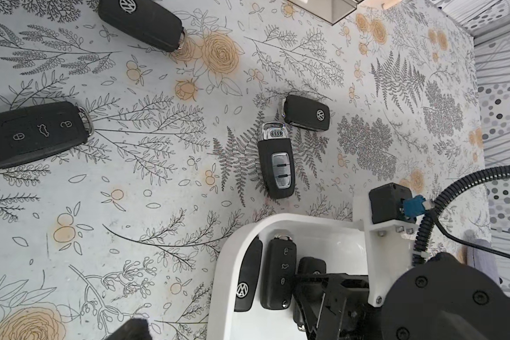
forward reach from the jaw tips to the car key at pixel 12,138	0.12 metres
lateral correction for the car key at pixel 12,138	Left
